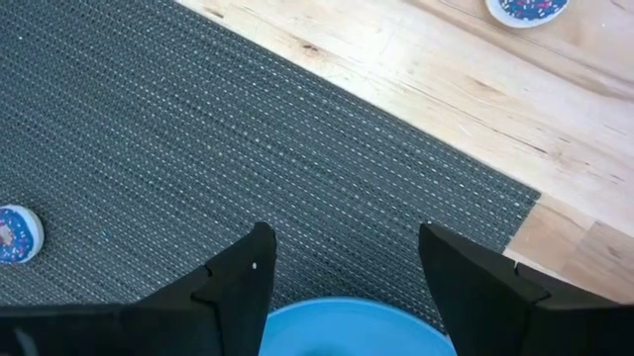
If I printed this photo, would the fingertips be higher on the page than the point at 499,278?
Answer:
Yes.
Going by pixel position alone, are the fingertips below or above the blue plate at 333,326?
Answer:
Above.
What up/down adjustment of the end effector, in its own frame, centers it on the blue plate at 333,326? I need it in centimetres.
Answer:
12 centimetres down.
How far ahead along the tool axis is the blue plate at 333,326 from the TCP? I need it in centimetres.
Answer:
Roughly 8 centimetres.
